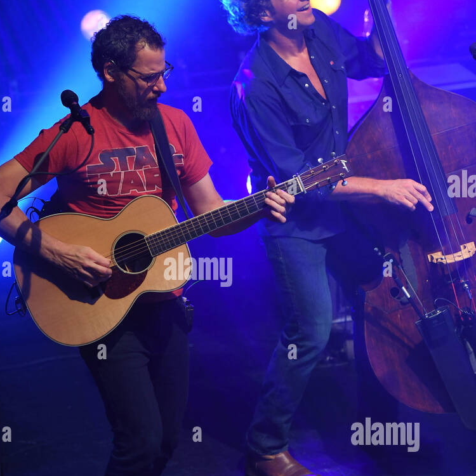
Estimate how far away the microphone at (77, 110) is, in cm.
297.1
